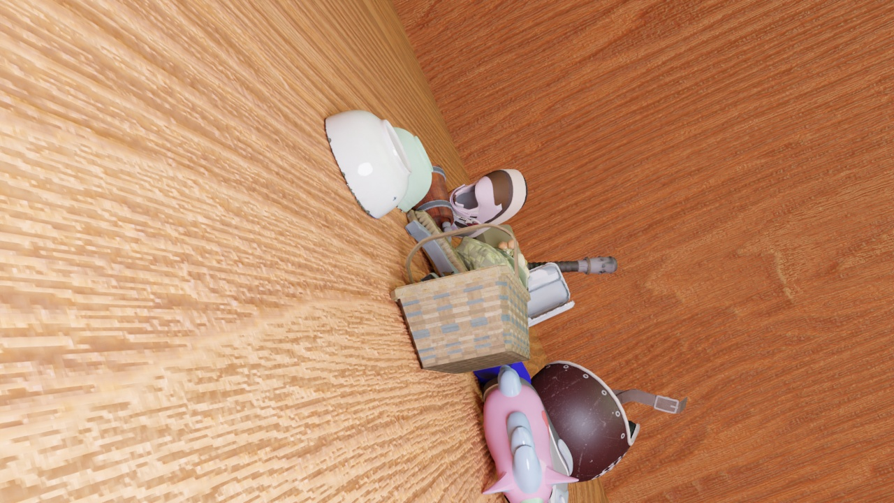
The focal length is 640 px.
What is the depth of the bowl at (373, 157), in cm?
87.1
